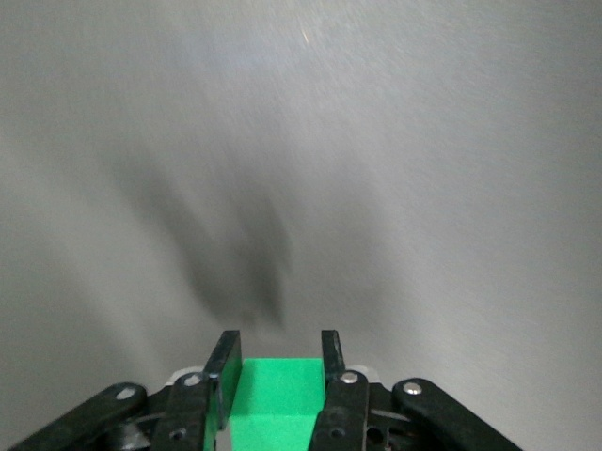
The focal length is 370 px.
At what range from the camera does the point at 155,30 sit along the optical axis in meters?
0.166

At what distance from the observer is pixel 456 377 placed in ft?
0.678

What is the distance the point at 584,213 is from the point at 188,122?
0.660ft

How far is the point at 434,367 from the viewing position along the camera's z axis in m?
0.206

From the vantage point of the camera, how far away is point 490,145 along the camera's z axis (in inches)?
6.85

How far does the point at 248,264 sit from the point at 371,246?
65 mm

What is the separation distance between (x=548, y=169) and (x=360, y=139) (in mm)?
93

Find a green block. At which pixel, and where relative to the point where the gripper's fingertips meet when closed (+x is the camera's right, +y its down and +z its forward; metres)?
(277, 400), offset (0.001, -0.001, -0.034)

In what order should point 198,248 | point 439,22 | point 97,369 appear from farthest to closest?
point 97,369 → point 198,248 → point 439,22

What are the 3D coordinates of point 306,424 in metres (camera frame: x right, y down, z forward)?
(0.001, 0.067, 0.125)

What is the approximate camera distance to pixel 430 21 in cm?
16.1

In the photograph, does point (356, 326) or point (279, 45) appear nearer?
point (279, 45)

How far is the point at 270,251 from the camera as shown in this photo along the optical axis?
19.1 centimetres

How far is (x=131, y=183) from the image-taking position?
0.184m

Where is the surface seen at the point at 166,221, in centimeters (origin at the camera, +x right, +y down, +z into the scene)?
(-7.1, -0.4, 18.9)

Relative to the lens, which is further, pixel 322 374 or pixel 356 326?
pixel 356 326

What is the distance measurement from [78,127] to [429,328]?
0.209 metres

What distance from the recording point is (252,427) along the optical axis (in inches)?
4.90
